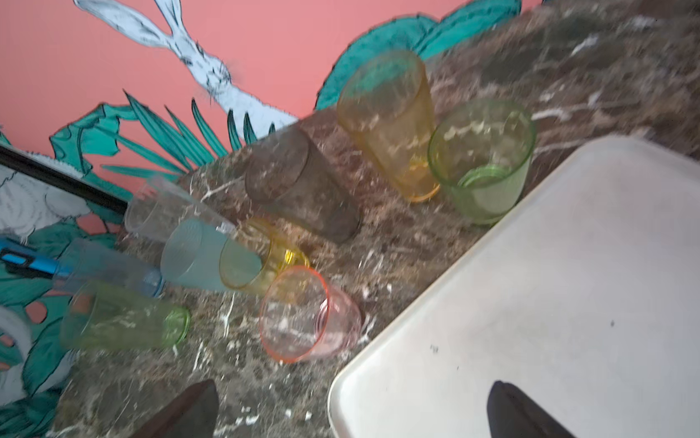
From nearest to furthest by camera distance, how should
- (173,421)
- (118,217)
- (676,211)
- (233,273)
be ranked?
1. (173,421)
2. (676,211)
3. (233,273)
4. (118,217)

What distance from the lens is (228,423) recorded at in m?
0.350

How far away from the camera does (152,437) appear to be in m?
0.066

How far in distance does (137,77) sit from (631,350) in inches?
28.37

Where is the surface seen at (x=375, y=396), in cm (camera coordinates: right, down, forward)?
(2.6, 17.1, 28.1)

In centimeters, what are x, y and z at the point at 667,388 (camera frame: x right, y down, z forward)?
(22.7, 11.3, 19.4)

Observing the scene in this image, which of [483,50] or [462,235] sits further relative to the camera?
[483,50]

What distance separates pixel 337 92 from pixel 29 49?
0.485 metres

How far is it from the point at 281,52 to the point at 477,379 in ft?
1.599

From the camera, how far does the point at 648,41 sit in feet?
0.974

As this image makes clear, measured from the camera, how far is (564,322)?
236 mm

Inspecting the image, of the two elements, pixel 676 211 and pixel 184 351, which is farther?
pixel 184 351

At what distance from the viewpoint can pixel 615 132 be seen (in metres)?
0.278

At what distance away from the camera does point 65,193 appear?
710mm

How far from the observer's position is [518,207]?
288 millimetres

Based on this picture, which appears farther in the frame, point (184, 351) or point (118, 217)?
point (118, 217)

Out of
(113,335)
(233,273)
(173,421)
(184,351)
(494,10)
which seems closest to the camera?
(173,421)

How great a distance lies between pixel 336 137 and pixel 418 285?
272 millimetres

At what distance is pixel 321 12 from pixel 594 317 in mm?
459

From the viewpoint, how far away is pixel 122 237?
715 millimetres

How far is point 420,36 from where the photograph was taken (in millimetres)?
435

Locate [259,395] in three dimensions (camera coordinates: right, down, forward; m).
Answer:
(-0.115, 0.209, 0.345)

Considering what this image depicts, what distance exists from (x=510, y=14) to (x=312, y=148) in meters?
0.351
